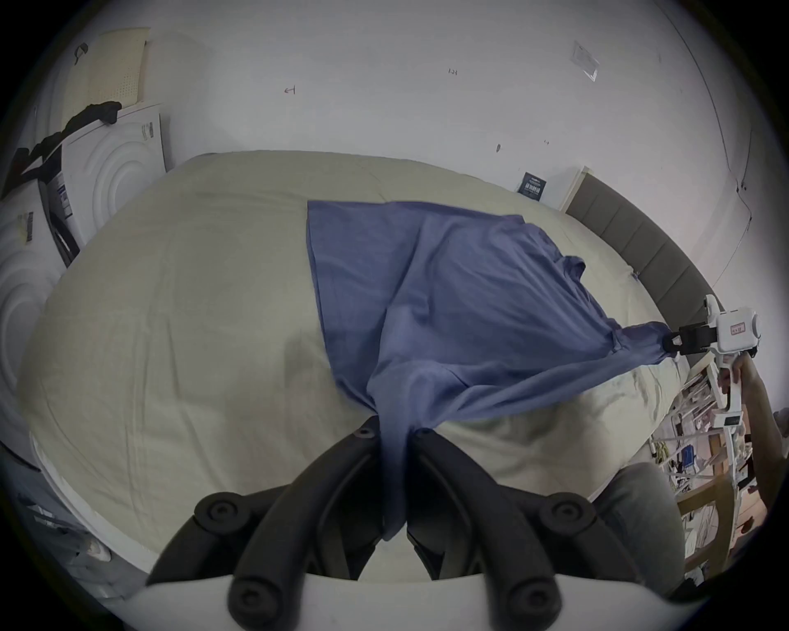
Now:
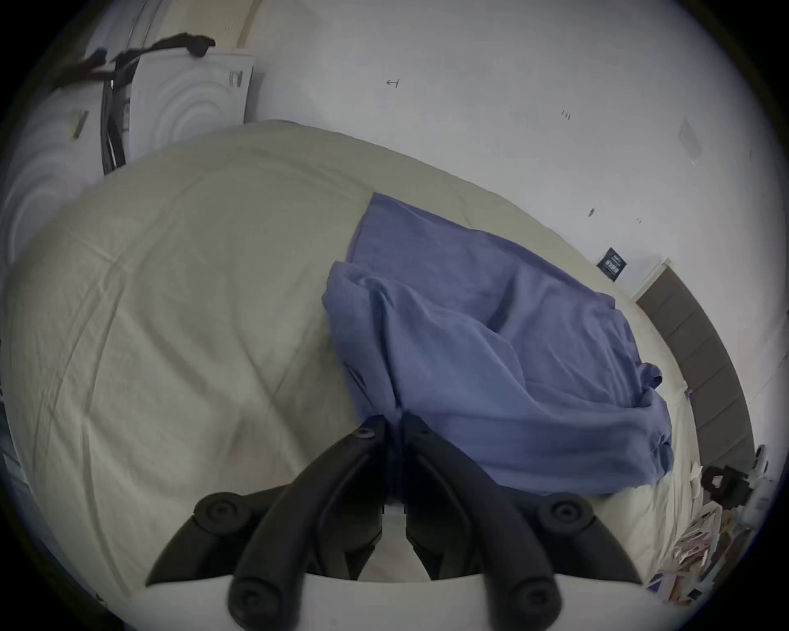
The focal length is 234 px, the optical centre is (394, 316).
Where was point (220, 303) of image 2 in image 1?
[246, 298]
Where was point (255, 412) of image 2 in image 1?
[292, 339]
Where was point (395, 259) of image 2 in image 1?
[336, 240]
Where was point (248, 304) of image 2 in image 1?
[263, 293]
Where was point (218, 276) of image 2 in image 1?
[235, 285]
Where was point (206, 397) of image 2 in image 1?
[262, 344]
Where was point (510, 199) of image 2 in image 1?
[420, 159]
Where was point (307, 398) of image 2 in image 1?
[315, 323]
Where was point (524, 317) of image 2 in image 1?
[432, 249]
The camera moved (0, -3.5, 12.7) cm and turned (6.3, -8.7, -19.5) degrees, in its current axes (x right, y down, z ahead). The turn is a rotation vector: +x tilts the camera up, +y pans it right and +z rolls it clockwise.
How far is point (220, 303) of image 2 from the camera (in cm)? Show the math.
Match in image 1: (246, 298)
Lens distortion: too large to triangulate
Depth ≈ 13.5 cm
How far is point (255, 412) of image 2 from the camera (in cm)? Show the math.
Match in image 1: (292, 339)
Lens distortion: too large to triangulate
Depth ≈ 10.6 cm
